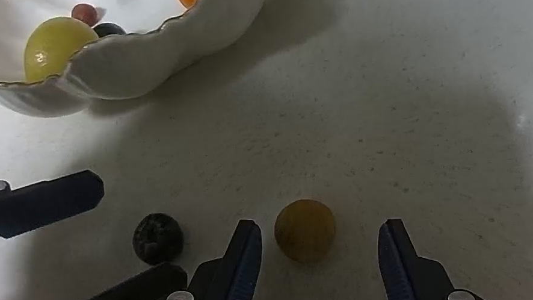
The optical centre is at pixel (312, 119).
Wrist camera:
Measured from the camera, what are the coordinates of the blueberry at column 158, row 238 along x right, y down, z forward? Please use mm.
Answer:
[-63, 43, 131]
